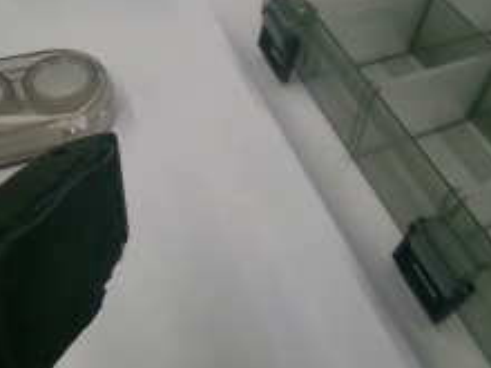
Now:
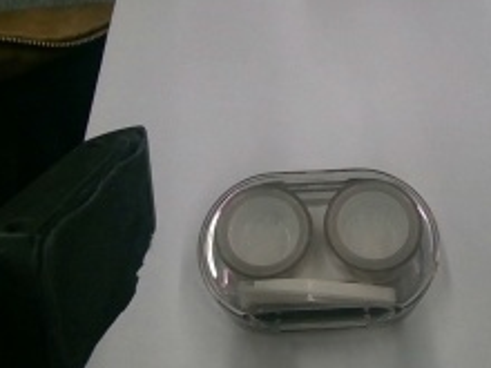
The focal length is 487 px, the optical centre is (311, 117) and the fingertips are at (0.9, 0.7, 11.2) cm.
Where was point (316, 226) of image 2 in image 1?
[15, 86]
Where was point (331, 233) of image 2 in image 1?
[28, 88]
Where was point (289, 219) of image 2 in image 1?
out of view
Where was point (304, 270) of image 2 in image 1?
[6, 112]
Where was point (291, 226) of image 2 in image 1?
out of view
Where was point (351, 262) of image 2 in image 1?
[44, 100]
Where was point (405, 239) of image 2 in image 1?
[85, 83]
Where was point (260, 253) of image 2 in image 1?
out of view
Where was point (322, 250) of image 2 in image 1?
[21, 100]
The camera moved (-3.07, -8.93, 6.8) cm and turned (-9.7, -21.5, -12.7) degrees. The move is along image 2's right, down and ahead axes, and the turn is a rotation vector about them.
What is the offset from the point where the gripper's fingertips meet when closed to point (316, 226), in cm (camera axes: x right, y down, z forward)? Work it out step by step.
Same point in image 1: (15, 86)
Lens distortion: small
With the camera's turn undone = (15, 86) rotated by (9.7, 21.5, 12.7) degrees = (241, -29)
Shift in y = -29 − 226 = -255 px
Pixels from centre = -29 − 117 = -146 px
Depth = (focal length × move down − pixels from centre × move ahead) ÷ shift = (487 × (-8.93) − (-146) × 6.8) ÷ (-255) = (-4348.91 − (-992.8)) ÷ (-255) = -3356.11 ÷ (-255) = 13.2 cm
Right of the camera = (x − centre x) × depth ÷ focal length = (316 − 311) × 13.2 ÷ 487 = 0.1 cm
Down from the camera = (y − centre y) × depth ÷ focal length = (226 − 117) × 13.2 ÷ 487 = 3.0 cm
From the fingertips = (right, down, depth) − fingertips = (0.1, 3.0, 13.2) − (0.9, 0.7, 11.2) = (-0.8, 2.3, 2.0) cm
If I closed now, would that point be between the fingertips? no
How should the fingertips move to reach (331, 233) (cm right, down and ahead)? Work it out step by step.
Same point in image 1: (28, 88)
Lens distortion: small
With the camera's turn undone = (28, 88) rotated by (9.7, 21.5, 12.7) degrees = (251, -25)
Shift in y = -25 − 233 = -258 px
Pixels from centre = -25 − 117 = -142 px
Depth = (focal length × move down − pixels from centre × move ahead) ÷ shift = (487 × (-8.93) − (-142) × 6.8) ÷ (-258) = (-4348.91 − (-965.6)) ÷ (-258) = -3383.31 ÷ (-258) = 13.1 cm
Right of the camera = (x − centre x) × depth ÷ focal length = (331 − 311) × 13.1 ÷ 487 = 0.5 cm
Down from the camera = (y − centre y) × depth ÷ focal length = (233 − 117) × 13.1 ÷ 487 = 3.1 cm
From the fingertips = (right, down, depth) − fingertips = (0.5, 3.1, 13.1) − (0.9, 0.7, 11.2) = (-0.4, 2.4, 1.9) cm
If I closed now, would that point be between the fingertips? no
